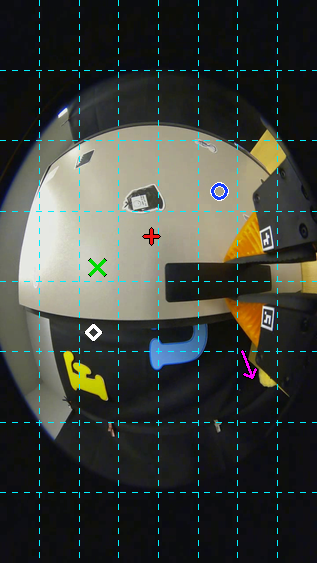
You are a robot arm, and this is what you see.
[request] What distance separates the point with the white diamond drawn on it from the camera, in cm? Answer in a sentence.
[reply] The camera is 59.5 centimeters from the point with the white diamond drawn on it.
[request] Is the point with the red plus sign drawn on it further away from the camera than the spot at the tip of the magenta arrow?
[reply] No.
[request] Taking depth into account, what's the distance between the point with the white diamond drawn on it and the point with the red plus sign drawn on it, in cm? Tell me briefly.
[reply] Close to 66.4 centimeters.
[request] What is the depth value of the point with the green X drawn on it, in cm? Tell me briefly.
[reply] Around 15.1 centimeters.
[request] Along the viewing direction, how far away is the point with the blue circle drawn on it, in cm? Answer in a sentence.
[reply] It's about 16.9 centimeters away.
